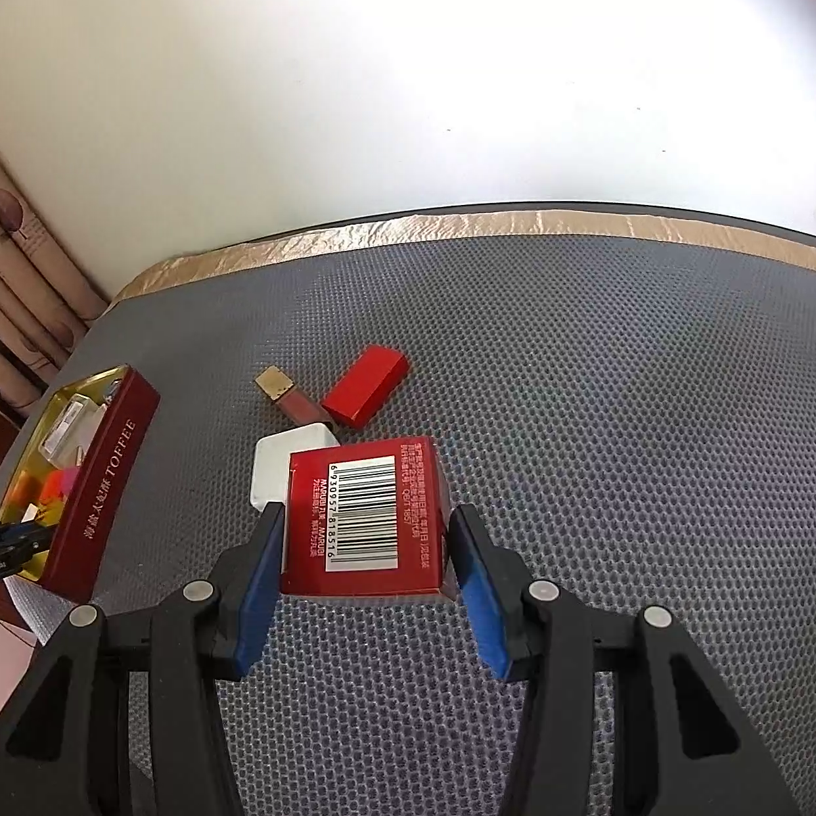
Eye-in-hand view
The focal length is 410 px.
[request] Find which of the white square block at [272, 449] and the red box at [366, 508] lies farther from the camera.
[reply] The white square block
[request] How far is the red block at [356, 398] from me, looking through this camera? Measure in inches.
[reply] 10.1 inches
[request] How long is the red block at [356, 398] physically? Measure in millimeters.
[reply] 61 millimeters
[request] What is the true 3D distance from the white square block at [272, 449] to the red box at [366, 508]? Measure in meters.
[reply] 0.147 meters
